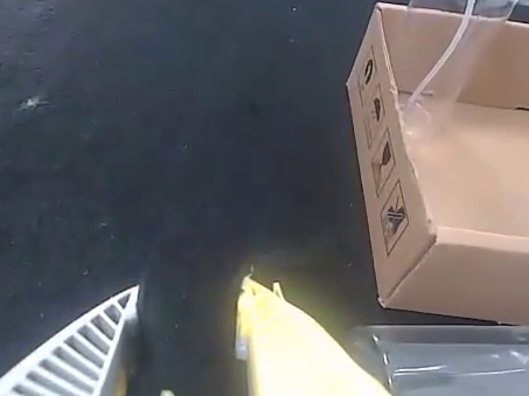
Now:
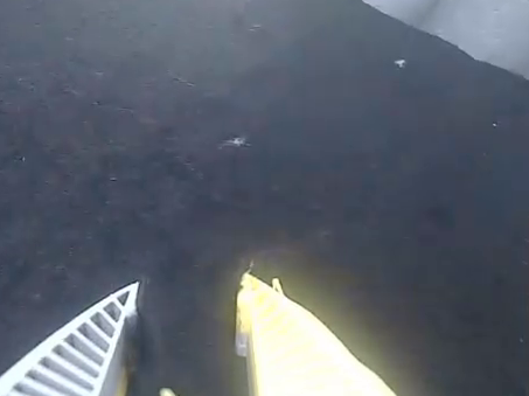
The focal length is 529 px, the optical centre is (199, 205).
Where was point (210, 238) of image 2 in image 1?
[26, 209]
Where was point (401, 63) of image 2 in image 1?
out of view
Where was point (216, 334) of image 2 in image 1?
[51, 302]
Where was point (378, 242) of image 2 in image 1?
[201, 157]
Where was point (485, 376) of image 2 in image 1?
[321, 248]
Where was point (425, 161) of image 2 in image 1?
[233, 65]
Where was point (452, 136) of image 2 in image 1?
[255, 32]
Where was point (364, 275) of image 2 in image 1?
[192, 193]
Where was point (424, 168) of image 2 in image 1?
[233, 72]
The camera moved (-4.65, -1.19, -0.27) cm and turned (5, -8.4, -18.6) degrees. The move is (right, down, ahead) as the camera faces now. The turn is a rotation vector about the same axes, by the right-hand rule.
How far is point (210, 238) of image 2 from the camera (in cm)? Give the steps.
Match in image 1: (26, 209)
Lens distortion: small
With the camera's turn undone = (26, 209) rotated by (-5, 8.4, 18.6) degrees = (107, 212)
Shift in x = 107 - 210 = -103 px
Pixels from centre = 107 - 199 = -92 px
Depth = (focal length × move right - pixels from centre × move ahead) / shift = (529 × (-4.65) - (-92) × (-0.27)) / (-103) = (-2459.85 - 24.84) / (-103) = -2484.69 / (-103) = 24.1 cm
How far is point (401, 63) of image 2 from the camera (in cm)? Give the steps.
Match in image 1: out of view, so can't triangulate
Depth ≈ 37.0 cm
